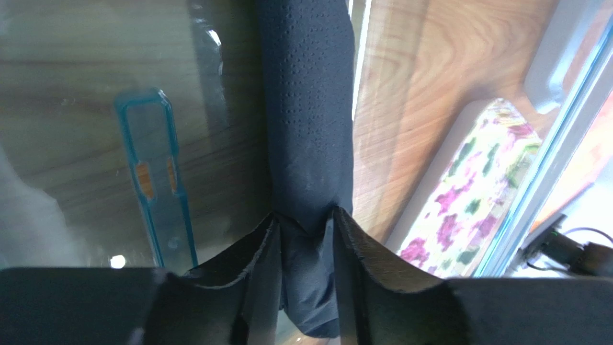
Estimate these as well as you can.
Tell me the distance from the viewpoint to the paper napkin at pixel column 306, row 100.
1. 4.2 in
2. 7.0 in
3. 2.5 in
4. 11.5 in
1. 4.2 in
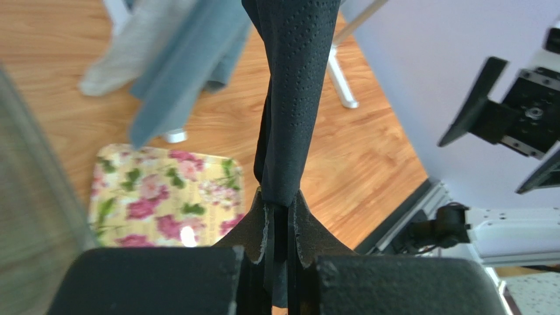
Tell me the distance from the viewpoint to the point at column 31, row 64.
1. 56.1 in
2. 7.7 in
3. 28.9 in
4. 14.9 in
4. 14.9 in
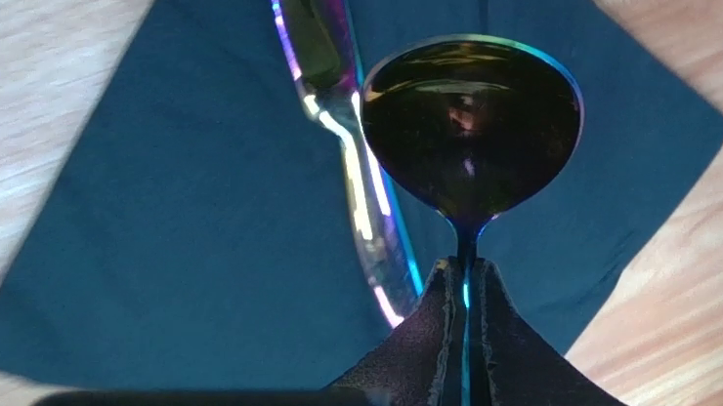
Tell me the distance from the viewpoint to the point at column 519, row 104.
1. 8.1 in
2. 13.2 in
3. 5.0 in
3. 5.0 in
